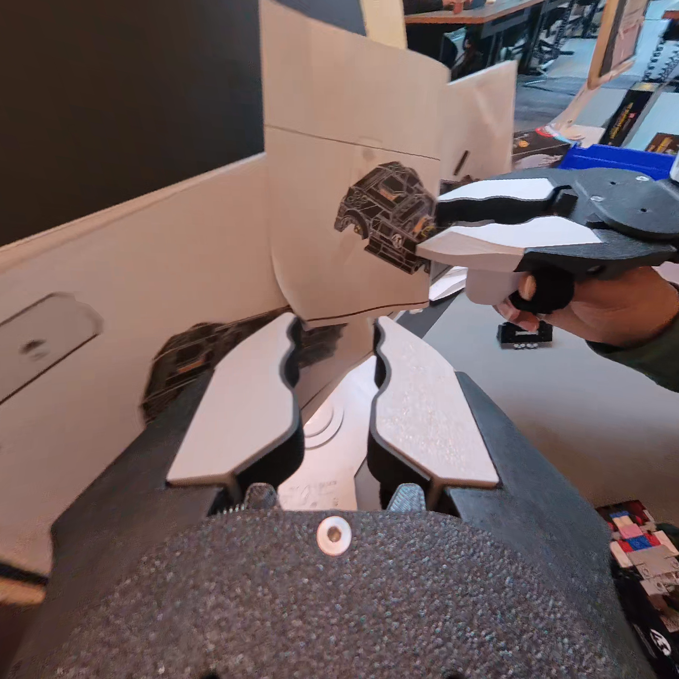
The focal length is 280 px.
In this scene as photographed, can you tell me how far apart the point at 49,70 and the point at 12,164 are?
0.097 feet

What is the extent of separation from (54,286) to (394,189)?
0.475ft

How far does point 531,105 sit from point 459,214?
421.3cm

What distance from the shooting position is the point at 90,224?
0.292ft

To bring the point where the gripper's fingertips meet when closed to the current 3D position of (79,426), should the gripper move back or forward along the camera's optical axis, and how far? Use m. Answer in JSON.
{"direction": "back", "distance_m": 0.049}

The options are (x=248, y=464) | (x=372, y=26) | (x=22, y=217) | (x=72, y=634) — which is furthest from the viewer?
(x=372, y=26)

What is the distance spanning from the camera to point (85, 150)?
91mm

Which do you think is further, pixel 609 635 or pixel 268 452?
pixel 268 452

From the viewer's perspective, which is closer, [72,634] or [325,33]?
[72,634]

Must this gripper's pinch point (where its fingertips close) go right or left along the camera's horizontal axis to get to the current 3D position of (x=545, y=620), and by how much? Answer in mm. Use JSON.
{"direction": "right", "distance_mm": 30}

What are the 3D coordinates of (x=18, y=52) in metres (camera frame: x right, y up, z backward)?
(-0.088, 0.079, -0.078)

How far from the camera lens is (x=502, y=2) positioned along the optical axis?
2.495 meters

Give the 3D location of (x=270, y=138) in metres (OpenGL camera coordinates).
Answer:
(-0.028, 0.081, -0.114)

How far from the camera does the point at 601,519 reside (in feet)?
0.787

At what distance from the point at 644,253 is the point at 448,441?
0.160 metres

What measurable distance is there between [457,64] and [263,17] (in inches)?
173.80

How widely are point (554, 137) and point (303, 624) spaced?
2.070 ft

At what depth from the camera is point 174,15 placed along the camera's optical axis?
99mm

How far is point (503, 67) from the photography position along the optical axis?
0.199 meters

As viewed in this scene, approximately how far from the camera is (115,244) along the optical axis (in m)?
0.093

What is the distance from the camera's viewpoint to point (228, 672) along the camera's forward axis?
0.118 ft

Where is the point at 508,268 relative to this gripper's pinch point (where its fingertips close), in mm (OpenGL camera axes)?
(96, 31, -17)

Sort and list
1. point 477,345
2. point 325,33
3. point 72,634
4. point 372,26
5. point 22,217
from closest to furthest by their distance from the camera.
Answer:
point 72,634
point 22,217
point 325,33
point 372,26
point 477,345

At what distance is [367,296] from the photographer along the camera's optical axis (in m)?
0.168

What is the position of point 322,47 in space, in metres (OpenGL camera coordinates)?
(-0.007, 0.117, -0.114)

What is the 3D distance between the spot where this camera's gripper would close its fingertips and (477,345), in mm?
314

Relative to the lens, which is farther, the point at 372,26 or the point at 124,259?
the point at 372,26
